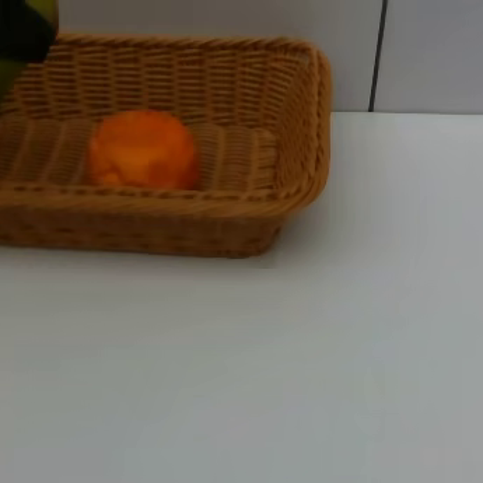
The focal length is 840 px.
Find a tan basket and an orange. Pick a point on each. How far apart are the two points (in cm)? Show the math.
Tan basket: at (251, 97), depth: about 63.0 cm
Orange: at (142, 147), depth: about 53.3 cm
Offset in the image plane: about 9.7 cm
Depth offset = 63.0 - 53.3 = 9.7 cm
Distance = sqrt(offset in the image plane^2 + depth offset^2) = sqrt(9.7^2 + 9.7^2) = 13.7 cm
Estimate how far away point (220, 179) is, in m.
0.600
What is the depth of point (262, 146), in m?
0.626
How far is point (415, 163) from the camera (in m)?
0.632
